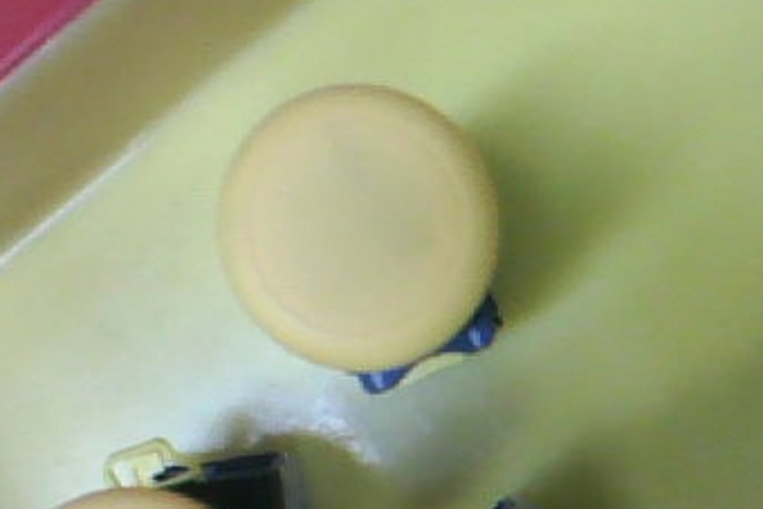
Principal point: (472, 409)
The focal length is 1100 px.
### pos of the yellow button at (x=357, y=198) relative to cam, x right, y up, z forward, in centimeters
-1.6, 2.9, 15.1

